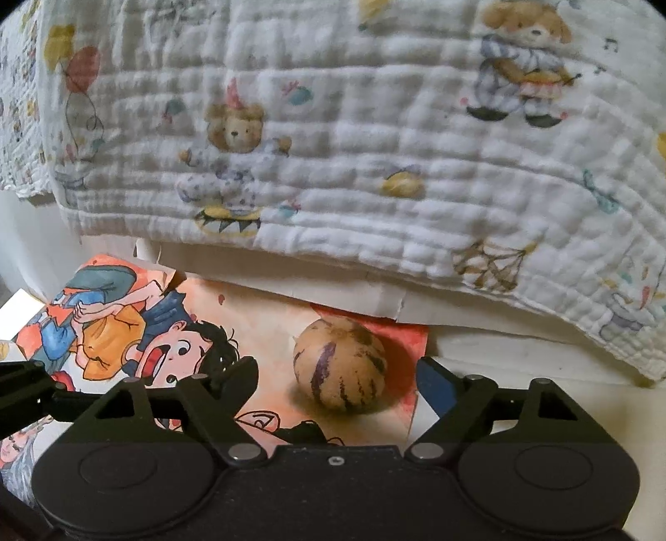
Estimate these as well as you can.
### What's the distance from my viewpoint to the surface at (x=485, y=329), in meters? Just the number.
0.171

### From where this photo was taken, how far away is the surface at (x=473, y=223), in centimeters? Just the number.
11.4

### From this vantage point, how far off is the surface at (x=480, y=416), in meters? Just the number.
0.070

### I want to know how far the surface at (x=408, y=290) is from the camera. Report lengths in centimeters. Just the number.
15.7

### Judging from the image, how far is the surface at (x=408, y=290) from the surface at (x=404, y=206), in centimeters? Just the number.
5.1

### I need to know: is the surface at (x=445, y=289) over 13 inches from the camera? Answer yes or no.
No

